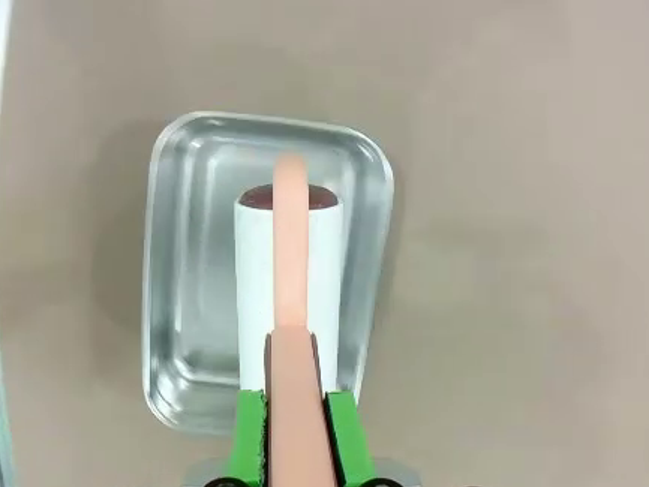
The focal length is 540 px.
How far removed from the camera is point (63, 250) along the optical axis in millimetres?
328

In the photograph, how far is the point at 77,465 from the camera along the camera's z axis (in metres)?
0.358

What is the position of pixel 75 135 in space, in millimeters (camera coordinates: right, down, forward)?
(-155, -70, 315)

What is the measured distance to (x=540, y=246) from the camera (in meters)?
0.370

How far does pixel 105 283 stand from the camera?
336 mm

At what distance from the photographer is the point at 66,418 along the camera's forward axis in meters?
0.350

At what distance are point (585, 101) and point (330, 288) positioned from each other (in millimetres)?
264

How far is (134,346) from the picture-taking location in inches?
13.65

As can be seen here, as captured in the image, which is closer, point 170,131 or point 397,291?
point 170,131

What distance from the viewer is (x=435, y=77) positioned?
1.110ft

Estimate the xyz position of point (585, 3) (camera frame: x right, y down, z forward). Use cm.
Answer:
(18.9, -17.8, 34.0)

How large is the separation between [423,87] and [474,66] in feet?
0.129

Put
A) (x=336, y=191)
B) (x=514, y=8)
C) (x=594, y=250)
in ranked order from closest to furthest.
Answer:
(x=336, y=191) → (x=514, y=8) → (x=594, y=250)

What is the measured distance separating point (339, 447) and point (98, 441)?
0.308m

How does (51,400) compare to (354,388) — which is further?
(51,400)

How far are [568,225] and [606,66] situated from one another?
0.403ft

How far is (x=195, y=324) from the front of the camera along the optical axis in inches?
13.75

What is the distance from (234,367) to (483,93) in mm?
247

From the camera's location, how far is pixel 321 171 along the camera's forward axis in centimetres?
29.8

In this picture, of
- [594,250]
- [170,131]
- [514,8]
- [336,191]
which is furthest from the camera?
[594,250]

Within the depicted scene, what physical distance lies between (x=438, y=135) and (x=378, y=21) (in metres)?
0.083

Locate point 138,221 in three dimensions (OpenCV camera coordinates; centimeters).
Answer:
(-11.7, -1.5, 33.1)
